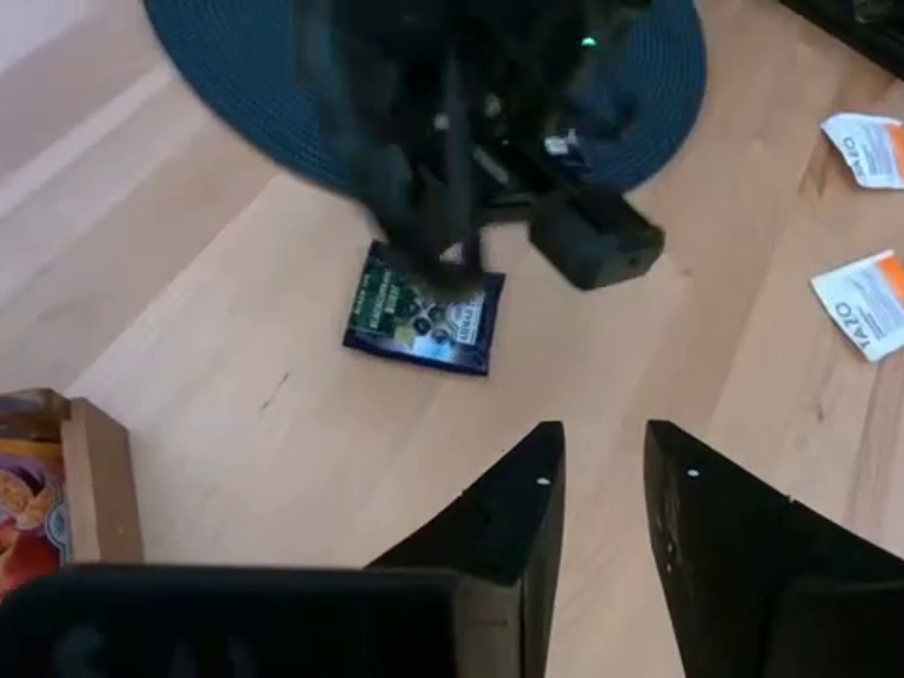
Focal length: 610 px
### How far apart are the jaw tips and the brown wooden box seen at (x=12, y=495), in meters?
approx. 0.219 meters

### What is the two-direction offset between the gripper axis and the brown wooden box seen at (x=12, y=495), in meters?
left 0.192 meters, then down 0.065 meters

